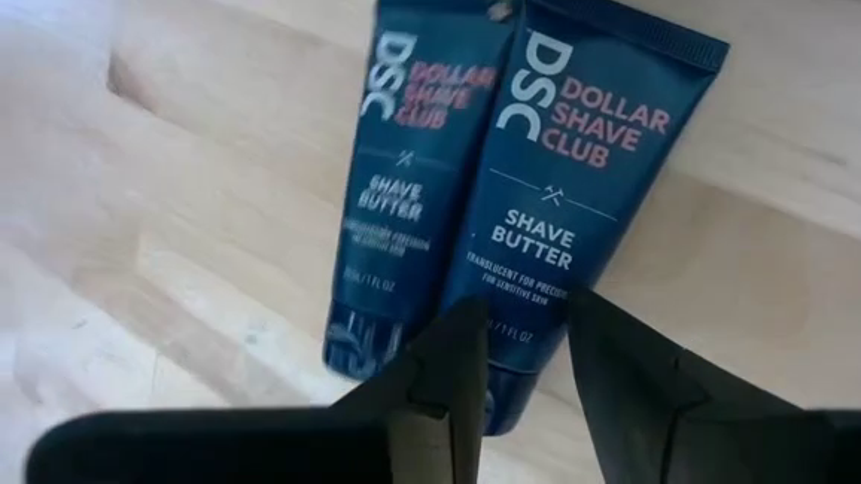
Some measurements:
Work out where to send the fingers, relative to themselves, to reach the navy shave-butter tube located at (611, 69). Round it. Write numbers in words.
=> Two centimetres to the right, five centimetres up and one centimetre forward
